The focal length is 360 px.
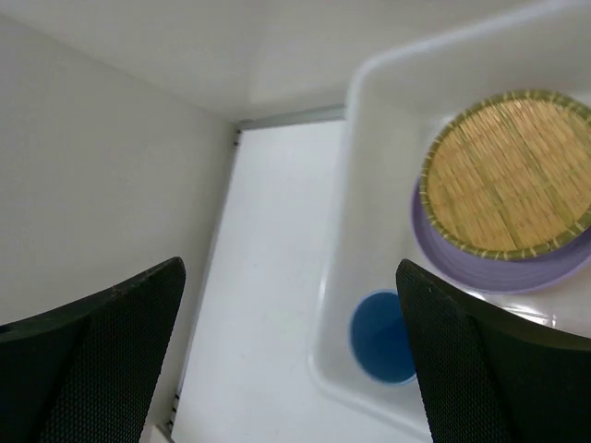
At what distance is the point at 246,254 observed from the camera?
0.714 m

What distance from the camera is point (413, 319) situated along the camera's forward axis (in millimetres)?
125

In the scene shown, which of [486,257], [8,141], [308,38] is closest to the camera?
[486,257]

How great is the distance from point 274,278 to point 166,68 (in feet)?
1.355

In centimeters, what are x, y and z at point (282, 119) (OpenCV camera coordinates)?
(-4.2, -19.6, 71.5)

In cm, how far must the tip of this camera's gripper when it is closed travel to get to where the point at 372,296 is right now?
22.8

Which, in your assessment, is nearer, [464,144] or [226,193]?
[464,144]

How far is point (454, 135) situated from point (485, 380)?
38.7 centimetres

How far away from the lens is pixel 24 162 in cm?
61.0

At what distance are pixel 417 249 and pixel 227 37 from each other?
377 millimetres

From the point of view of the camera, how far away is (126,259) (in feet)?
2.431

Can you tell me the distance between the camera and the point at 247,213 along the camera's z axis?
2.416ft

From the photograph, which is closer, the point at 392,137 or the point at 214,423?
the point at 392,137

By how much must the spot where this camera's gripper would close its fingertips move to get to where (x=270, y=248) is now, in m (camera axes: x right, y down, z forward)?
(-0.056, 0.036, 0.517)

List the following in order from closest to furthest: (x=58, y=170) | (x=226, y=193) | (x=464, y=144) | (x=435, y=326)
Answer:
(x=435, y=326) < (x=464, y=144) < (x=58, y=170) < (x=226, y=193)

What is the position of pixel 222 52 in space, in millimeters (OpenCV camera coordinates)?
(-119, -244, 526)

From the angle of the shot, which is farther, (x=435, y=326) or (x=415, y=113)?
(x=415, y=113)

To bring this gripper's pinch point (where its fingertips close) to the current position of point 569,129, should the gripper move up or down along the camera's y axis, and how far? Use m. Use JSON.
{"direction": "up", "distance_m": 0.102}

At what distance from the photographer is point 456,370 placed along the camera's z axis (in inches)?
3.56

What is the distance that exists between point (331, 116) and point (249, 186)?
22.9cm

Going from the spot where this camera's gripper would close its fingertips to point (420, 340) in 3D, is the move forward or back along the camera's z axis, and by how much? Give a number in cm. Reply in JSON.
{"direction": "back", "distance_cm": 3.2}

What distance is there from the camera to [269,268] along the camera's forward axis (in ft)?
2.163

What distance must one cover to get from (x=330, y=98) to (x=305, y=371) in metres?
0.445

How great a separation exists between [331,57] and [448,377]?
0.466 m

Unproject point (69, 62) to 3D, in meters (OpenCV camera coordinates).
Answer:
(-0.418, -0.280, 0.639)

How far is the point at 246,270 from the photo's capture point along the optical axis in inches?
27.73

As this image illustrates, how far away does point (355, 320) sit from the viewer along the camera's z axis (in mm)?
366
